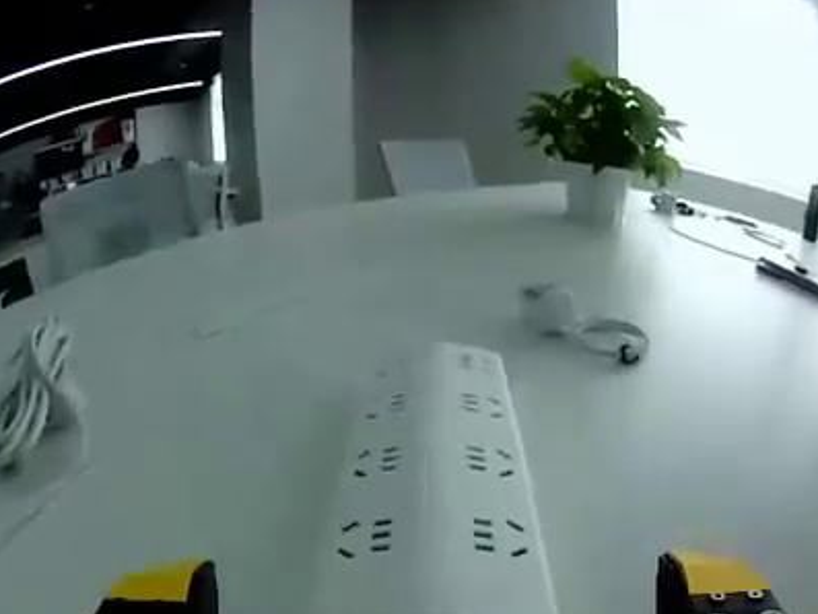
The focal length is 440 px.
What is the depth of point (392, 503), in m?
0.17
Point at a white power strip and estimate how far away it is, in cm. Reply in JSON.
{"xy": [433, 549], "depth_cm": 15.1}
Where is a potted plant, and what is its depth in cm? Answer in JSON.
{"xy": [602, 124], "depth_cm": 72.1}
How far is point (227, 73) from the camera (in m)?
2.24
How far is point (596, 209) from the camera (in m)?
0.83
